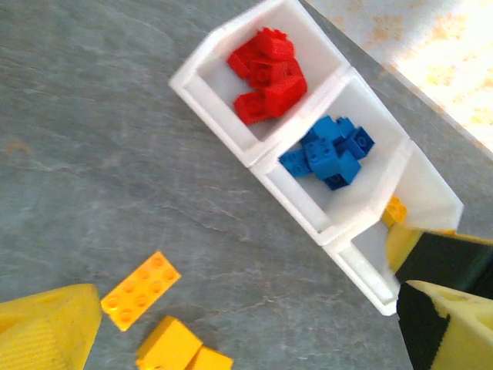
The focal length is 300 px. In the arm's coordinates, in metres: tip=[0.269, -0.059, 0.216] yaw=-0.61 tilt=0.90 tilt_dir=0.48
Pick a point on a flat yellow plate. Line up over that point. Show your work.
Flat yellow plate: at (139, 289)
Going straight down, the gripper lands at: (134, 289)
Offset right in the picture ≈ 0.004 m
Offset up in the picture ≈ 0.000 m
Picture right, in the arm's axes = (cos(yaw), sin(yaw)) = (cos(-0.61), sin(-0.61)) = (0.820, -0.573)
Picture up, in the arm's axes = (-sin(yaw), cos(yaw)) = (0.573, 0.820)
Move = offset right * picture right + offset up * picture up = 0.004 * (0.820, -0.573) + 0.000 * (0.573, 0.820) = (0.003, -0.002) m
Goal = tip + move = (0.269, -0.059) + (0.003, -0.002) = (0.272, -0.061) m
Length of the move = sqrt(0.003^2 + (-0.002)^2) = 0.004 m
Lined up to begin with (within 0.02 m)? 0.004 < 0.02, so yes
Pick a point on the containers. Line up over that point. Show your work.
Containers: at (219, 116)
Going straight down, the gripper lands at: (134, 289)
Offset right in the picture ≈ 0.061 m
Offset up in the picture ≈ 0.168 m
Picture right, in the arm's axes = (cos(yaw), sin(yaw)) = (cos(-0.61), sin(-0.61)) = (0.820, -0.573)
Picture up, in the arm's axes = (-sin(yaw), cos(yaw)) = (0.573, 0.820)
Move = offset right * picture right + offset up * picture up = 0.061 * (0.820, -0.573) + 0.168 * (0.573, 0.820) = (0.146, 0.103) m
Goal = tip + move = (0.269, -0.059) + (0.146, 0.103) = (0.415, 0.044) m
Length of the move = sqrt(0.146^2 + 0.103^2) = 0.179 m
Lined up to begin with (within 0.02 m)? 0.179 >= 0.02, so no
